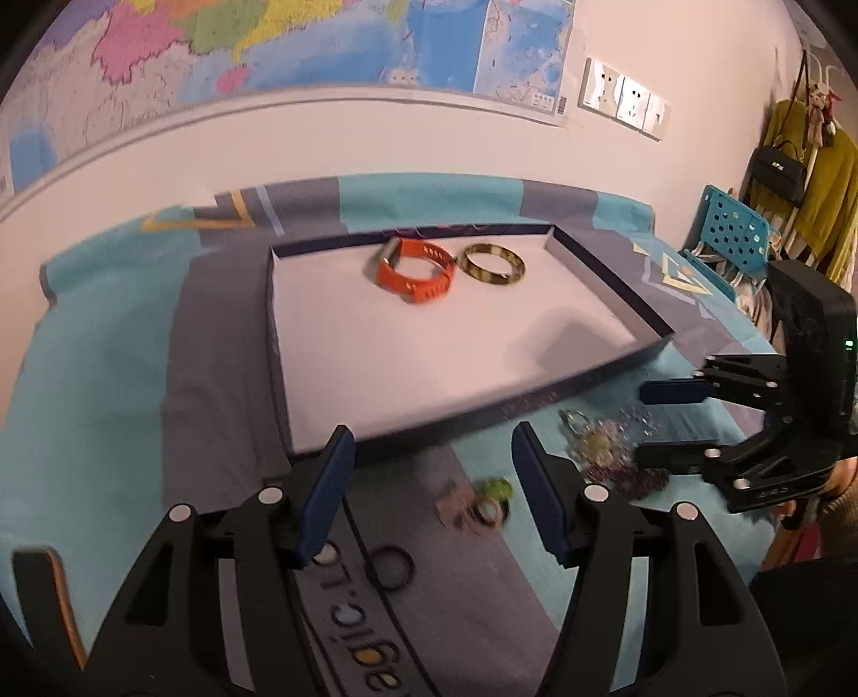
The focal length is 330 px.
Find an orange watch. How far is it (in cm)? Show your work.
Position in the image: (415, 289)
Edge pixels: (380, 258), (450, 282)
Apparent size = √((450 − 380)² + (282 − 258)²) = 74 px
Real size ≈ 5.8 cm
Depth = focal length × real size ÷ apparent size = 330 × 5.8 ÷ 74 = 25.9 cm
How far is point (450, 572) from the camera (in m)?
0.125
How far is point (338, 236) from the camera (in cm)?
25.8
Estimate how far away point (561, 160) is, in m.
0.422
